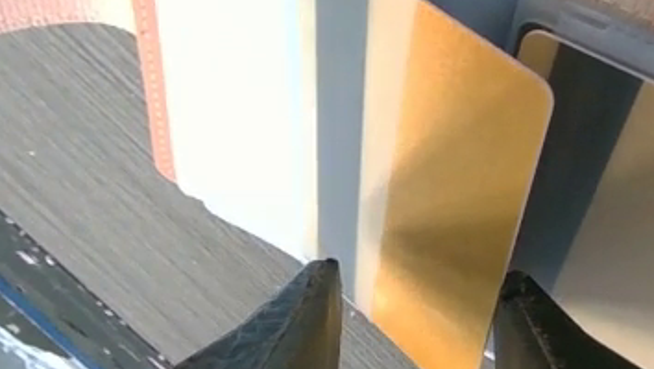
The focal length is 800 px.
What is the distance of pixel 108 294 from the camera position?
306 millimetres

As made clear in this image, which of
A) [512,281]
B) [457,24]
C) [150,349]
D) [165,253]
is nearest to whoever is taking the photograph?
[457,24]

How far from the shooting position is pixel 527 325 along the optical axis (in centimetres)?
10.7

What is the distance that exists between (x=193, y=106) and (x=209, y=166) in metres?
0.017

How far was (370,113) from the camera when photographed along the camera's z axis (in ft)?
0.445

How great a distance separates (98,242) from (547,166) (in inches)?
7.42

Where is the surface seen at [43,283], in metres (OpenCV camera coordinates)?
(-0.112, 0.040, 0.336)

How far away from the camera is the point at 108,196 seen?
251mm

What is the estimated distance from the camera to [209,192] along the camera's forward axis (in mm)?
195

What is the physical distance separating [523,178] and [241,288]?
0.473 feet

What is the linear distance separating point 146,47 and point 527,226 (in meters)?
0.087

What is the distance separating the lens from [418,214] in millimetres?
140

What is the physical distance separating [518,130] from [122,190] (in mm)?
158

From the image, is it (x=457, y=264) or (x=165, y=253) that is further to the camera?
(x=165, y=253)

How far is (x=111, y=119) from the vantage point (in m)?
0.219

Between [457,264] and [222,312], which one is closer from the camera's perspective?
[457,264]

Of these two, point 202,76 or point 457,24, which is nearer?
point 457,24

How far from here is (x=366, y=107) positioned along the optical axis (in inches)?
5.36

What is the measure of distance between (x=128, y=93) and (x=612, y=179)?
127 millimetres

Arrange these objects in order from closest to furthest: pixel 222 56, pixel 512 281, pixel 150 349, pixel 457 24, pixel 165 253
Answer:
pixel 457 24, pixel 512 281, pixel 222 56, pixel 165 253, pixel 150 349

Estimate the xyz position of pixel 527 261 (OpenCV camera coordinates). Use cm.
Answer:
(3.8, 1.4, 14.6)

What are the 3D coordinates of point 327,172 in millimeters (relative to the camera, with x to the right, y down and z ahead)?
(1, -2, 156)

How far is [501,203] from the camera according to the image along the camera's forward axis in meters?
0.120
